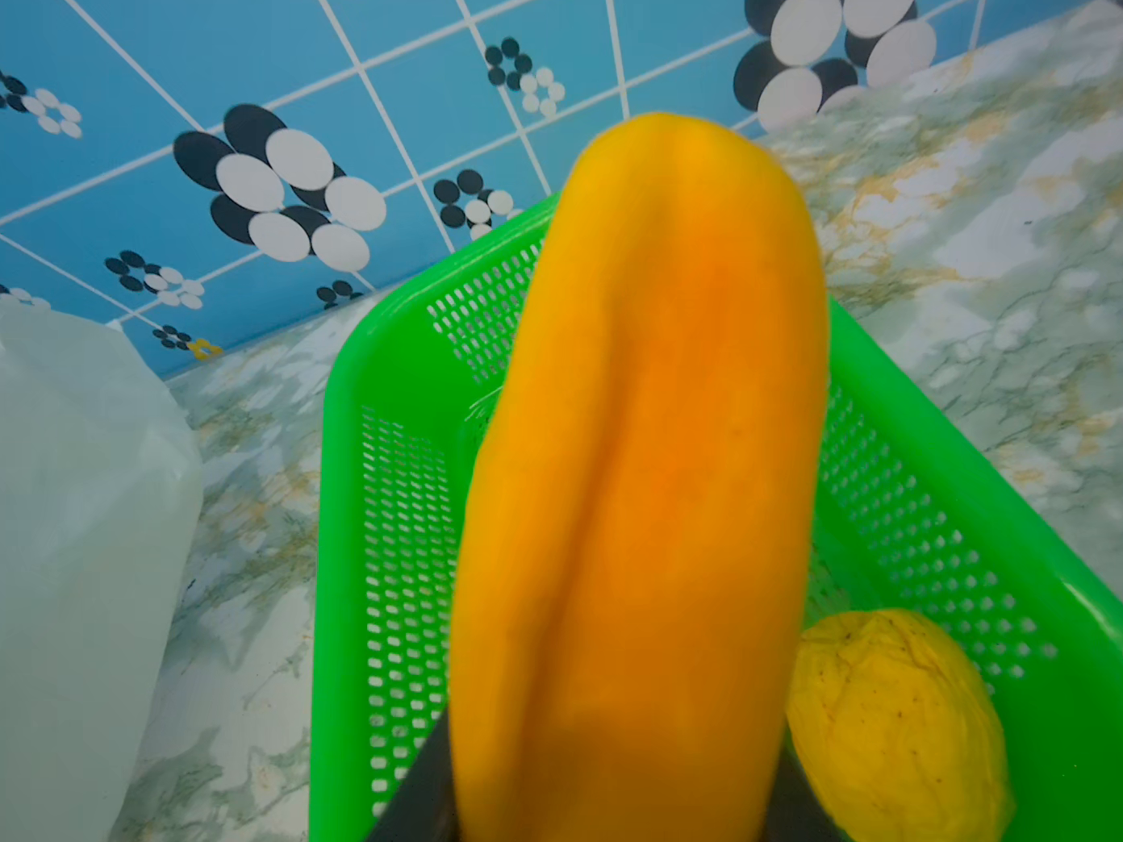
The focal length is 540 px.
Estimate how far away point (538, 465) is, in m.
0.064
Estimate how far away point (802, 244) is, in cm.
7.4
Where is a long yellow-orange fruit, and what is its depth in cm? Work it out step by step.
Location: (636, 540)
Opposite edges: (473, 481), (809, 520)
Apparent size = √((809 - 473)² + (520 - 481)²) = 338 px
True size ≈ 4.2 cm
Depth = focal length × true size / apparent size = 540 × 4.2 / 338 = 6.7 cm
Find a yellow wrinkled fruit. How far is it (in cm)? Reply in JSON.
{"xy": [895, 722], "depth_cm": 17.2}
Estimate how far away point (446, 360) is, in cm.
38.3
